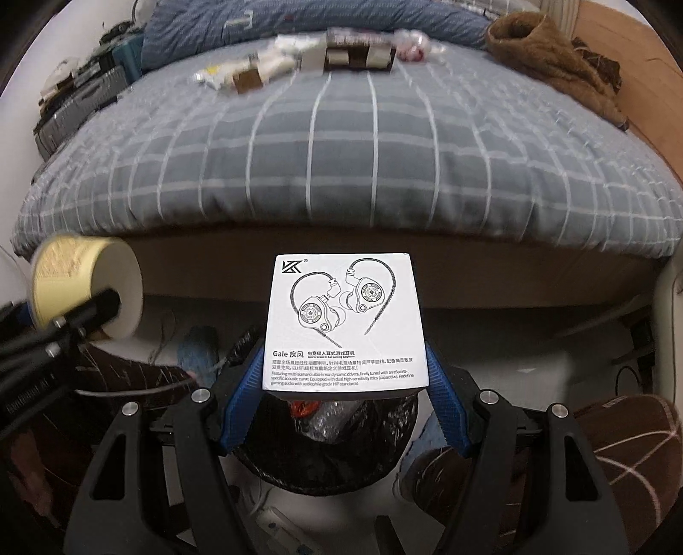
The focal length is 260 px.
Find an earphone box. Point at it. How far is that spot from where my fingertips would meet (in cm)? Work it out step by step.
Where the fingertips would meet: at (349, 351), depth ≈ 12.9 cm
Earphone box: at (344, 320), depth ≈ 11.5 cm
Ahead = object depth − fingertip depth = 11.5 − 12.9 = -1.4 cm
Right of the fingertips ≈ -0.3 cm
Down from the fingertips ≈ -1.8 cm
Straight-line distance = √(ahead² + right² + down²) = √((-1.4)² + (-0.3)² + (-1.8)²) = 2.3 cm
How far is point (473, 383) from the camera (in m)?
0.083
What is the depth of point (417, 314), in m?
0.117
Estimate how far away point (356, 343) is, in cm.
10.9
